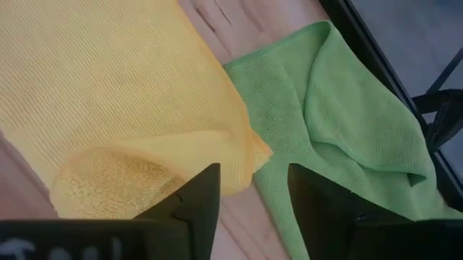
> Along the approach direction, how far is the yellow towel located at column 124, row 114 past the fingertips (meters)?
0.073 meters
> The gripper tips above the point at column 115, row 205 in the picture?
yes
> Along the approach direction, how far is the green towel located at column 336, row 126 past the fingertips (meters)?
0.132 meters
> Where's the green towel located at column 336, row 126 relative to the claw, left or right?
right
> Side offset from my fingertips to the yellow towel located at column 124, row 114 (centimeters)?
left by 9.2 centimeters
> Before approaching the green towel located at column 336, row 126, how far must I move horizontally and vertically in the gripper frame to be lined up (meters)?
right by 0.096 meters and down by 0.024 meters
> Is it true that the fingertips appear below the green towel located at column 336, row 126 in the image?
yes
